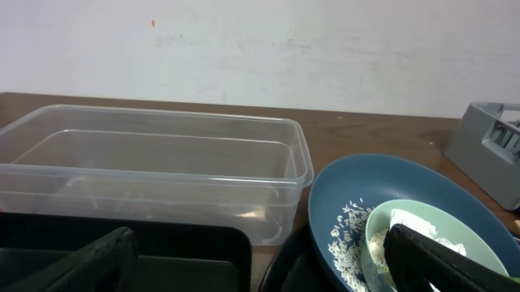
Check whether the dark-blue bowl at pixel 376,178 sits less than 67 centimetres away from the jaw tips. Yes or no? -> Yes.
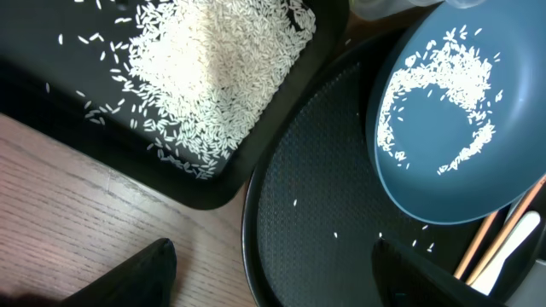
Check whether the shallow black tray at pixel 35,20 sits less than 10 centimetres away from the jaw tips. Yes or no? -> No.
